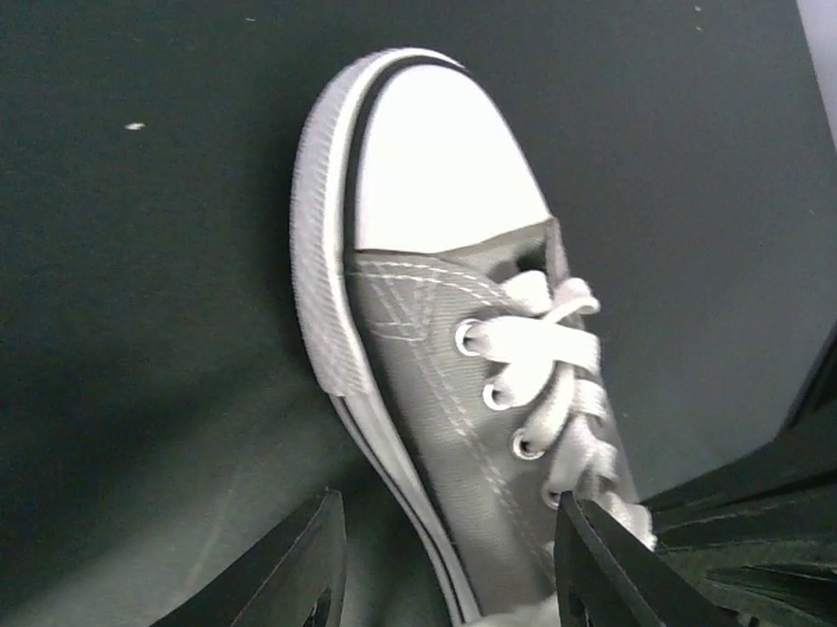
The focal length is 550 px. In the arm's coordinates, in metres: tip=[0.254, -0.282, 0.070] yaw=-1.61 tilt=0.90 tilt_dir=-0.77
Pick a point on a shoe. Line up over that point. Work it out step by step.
Shoe: at (455, 360)
Going straight down, the gripper lands at: (292, 493)
Gap right in the image ≈ 0.020 m
Gap up in the image ≈ 0.034 m
Image right, in the arm's axes = (cos(yaw), sin(yaw)) = (cos(-1.61), sin(-1.61)) = (-0.039, -0.999)
Image up, in the arm's axes = (-sin(yaw), cos(yaw)) = (0.999, -0.039)
Move = gap right × image right + gap up × image up = 0.020 × (-0.039, -0.999) + 0.034 × (0.999, -0.039) = (0.033, -0.021) m
Target = tip + move = (0.254, -0.282) + (0.033, -0.021) = (0.287, -0.303) m
Length of the move = √(0.033² + (-0.021)²) = 0.039 m
Already lined up (within 0.02 m)? 0.039 ≥ 0.02, so no
